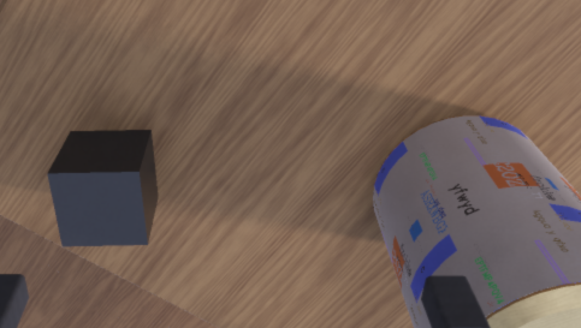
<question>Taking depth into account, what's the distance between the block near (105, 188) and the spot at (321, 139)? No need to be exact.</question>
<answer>Somewhere around 9 cm.</answer>
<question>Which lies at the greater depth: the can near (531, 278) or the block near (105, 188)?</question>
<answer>It's the block.</answer>
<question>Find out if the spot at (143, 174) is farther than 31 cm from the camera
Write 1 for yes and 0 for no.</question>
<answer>0</answer>
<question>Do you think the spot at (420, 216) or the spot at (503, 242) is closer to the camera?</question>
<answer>Pretty sure it's the spot at (503, 242).</answer>
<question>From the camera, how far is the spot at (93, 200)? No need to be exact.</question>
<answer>23 cm, roughly.</answer>
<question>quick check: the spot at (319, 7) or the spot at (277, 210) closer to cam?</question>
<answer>Pretty sure it's the spot at (319, 7).</answer>
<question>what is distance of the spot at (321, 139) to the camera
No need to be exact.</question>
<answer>Around 26 cm.</answer>
